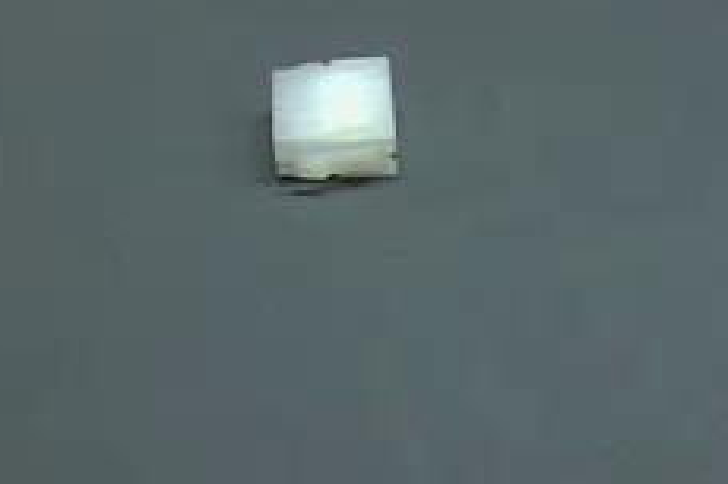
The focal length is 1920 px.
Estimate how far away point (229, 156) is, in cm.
39.3
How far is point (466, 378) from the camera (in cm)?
34.6
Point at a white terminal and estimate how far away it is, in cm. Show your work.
Location: (330, 105)
Endpoints: (272, 121), (392, 115)
Span in pixels = sqrt((392 - 272)^2 + (121 - 115)^2) = 120 px
True span: about 2.4 cm
Distance from the camera = focal length * true span / span in pixels = 1920 * 2.4 / 120 = 38.4 cm
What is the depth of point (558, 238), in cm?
37.4
